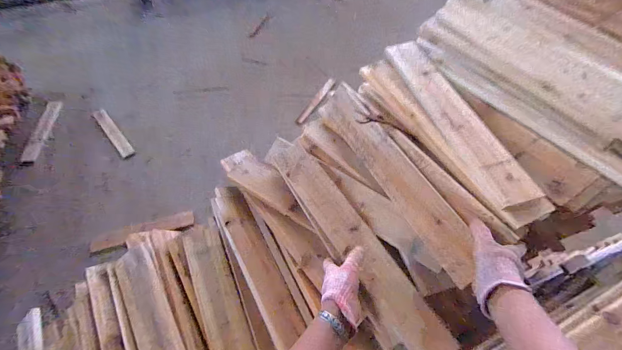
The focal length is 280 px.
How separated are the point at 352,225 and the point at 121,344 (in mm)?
559

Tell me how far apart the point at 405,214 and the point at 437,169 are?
0.373ft

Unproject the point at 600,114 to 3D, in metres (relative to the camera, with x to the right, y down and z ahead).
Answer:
(0.517, -0.108, 0.497)

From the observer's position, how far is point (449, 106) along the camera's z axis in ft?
2.079

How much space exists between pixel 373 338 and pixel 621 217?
6.332 feet

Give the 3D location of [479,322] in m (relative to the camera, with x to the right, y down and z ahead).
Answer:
(0.309, 0.272, 0.512)

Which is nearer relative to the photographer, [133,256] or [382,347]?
[382,347]

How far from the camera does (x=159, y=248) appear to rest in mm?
706

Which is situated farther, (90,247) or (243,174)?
(90,247)

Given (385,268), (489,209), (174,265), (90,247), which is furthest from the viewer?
(90,247)

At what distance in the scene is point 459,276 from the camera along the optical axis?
51.3cm

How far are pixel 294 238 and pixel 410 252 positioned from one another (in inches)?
10.17

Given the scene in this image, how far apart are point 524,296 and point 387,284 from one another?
0.258 metres

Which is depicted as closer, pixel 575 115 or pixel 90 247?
pixel 575 115

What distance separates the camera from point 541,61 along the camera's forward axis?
570mm

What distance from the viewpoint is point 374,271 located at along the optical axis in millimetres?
585

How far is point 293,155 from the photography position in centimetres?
71.7

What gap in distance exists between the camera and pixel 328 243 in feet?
2.014

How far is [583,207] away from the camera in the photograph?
0.550 m

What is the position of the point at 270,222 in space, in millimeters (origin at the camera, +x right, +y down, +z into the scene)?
(-99, 116, 679)

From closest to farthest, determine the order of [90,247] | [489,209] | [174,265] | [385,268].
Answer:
[489,209] < [385,268] < [174,265] < [90,247]

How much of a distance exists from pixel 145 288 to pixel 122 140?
180.0 centimetres

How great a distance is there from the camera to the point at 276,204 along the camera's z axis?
0.686 metres
